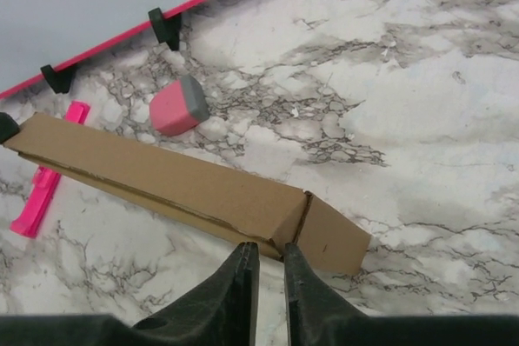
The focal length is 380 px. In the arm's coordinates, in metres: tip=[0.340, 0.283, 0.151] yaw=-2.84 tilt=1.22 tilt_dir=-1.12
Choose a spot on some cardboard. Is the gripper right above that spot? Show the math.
Cardboard: pixel (234, 203)
Where the gripper would land: (281, 256)
Gap right in the picture ≈ -0.020 m
Gap up in the picture ≈ 0.023 m
Picture right, in the arm's axes = (cos(yaw), sin(yaw)) = (cos(-2.84), sin(-2.84)) = (-0.955, -0.297)
Picture up, in the arm's axes = (-sin(yaw), cos(yaw)) = (0.297, -0.955)
Move = gap right * picture right + gap up * picture up = -0.020 * (-0.955, -0.297) + 0.023 * (0.297, -0.955) = (0.026, -0.016) m
Target = tip + move = (0.340, 0.283) + (0.026, -0.016) = (0.366, 0.267) m
Distance to move = sqrt(0.026^2 + (-0.016)^2) = 0.031 m
Lined up (within 0.02 m)? 0.031 >= 0.02, so no
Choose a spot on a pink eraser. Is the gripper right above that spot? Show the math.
Pink eraser: pixel (177, 106)
Where the gripper would land: (281, 256)
Gap right in the picture ≈ -0.141 m
Gap up in the picture ≈ 0.162 m
Picture right, in the arm's axes = (cos(yaw), sin(yaw)) = (cos(-2.84), sin(-2.84)) = (-0.955, -0.297)
Picture up, in the arm's axes = (-sin(yaw), cos(yaw)) = (0.297, -0.955)
Move = gap right * picture right + gap up * picture up = -0.141 * (-0.955, -0.297) + 0.162 * (0.297, -0.955) = (0.183, -0.113) m
Target = tip + move = (0.340, 0.283) + (0.183, -0.113) = (0.523, 0.170) m
Distance to move = sqrt(0.183^2 + (-0.113)^2) = 0.215 m
Lined up (within 0.02 m)? 0.215 >= 0.02, so no
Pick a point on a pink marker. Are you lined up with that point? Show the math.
Pink marker: pixel (27, 223)
Where the gripper would land: (281, 256)
Gap right in the picture ≈ -0.336 m
Gap up in the picture ≈ 0.076 m
Picture right, in the arm's axes = (cos(yaw), sin(yaw)) = (cos(-2.84), sin(-2.84)) = (-0.955, -0.297)
Picture up, in the arm's axes = (-sin(yaw), cos(yaw)) = (0.297, -0.955)
Move = gap right * picture right + gap up * picture up = -0.336 * (-0.955, -0.297) + 0.076 * (0.297, -0.955) = (0.343, 0.027) m
Target = tip + move = (0.340, 0.283) + (0.343, 0.027) = (0.683, 0.310) m
Distance to move = sqrt(0.343^2 + 0.027^2) = 0.344 m
Lined up (within 0.02 m)? 0.344 >= 0.02, so no
